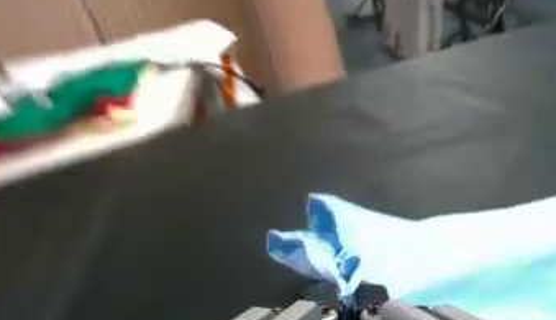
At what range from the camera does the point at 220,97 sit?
1160 millimetres

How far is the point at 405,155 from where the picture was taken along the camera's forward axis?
410mm

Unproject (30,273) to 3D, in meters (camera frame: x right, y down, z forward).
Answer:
(-0.190, 0.087, 0.431)

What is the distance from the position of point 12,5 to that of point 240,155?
1.569 m

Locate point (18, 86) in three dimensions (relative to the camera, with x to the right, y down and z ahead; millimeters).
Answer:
(-363, -104, 790)

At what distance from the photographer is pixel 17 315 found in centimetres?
38.5

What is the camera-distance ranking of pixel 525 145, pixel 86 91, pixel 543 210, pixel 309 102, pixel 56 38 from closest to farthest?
pixel 543 210 < pixel 525 145 < pixel 309 102 < pixel 86 91 < pixel 56 38

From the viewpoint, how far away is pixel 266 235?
0.376m

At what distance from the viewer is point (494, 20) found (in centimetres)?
219.6

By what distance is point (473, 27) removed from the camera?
7.562 ft

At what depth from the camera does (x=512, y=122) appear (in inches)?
15.94

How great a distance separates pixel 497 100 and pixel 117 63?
589 millimetres

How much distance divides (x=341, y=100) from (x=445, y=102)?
0.110 meters

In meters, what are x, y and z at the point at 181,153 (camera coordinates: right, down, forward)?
(-0.094, -0.006, 0.543)

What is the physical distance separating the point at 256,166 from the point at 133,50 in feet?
1.876

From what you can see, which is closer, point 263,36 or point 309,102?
point 309,102

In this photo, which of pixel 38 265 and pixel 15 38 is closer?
pixel 38 265

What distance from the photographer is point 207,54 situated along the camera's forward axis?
94.7 cm

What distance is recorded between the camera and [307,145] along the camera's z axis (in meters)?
0.477

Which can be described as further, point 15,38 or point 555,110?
point 15,38

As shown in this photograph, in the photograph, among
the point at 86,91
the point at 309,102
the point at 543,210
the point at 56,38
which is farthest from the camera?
the point at 56,38

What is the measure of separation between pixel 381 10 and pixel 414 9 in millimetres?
925

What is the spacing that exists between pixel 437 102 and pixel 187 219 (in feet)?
0.777
